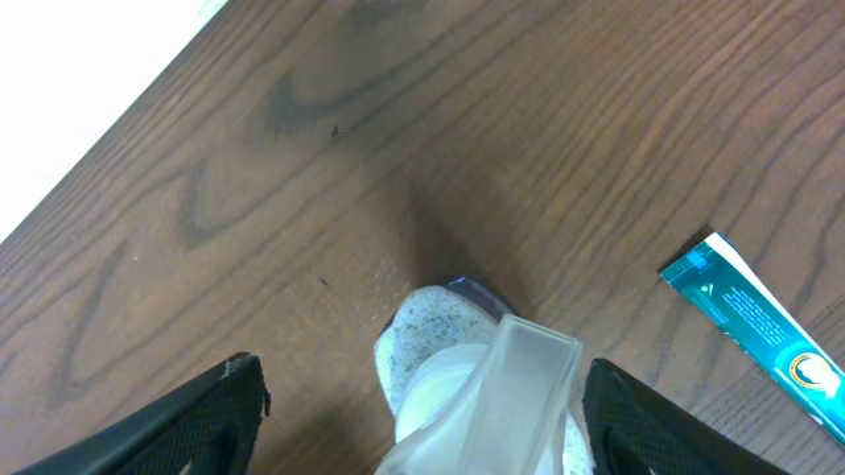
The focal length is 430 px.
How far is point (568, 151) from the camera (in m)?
0.227
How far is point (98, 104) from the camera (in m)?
0.275
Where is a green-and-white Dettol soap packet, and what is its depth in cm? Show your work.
Position in the image: (710, 276)
Endpoints: (752, 358), (791, 317)
Span in the image = sqrt((791 - 752)^2 + (358 - 317)^2) = 57 px
Physical span: about 2.5 cm
Distance from the camera = focal length * physical span / span in the image = 430 * 2.5 / 57 = 18.9 cm
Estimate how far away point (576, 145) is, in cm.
22.6
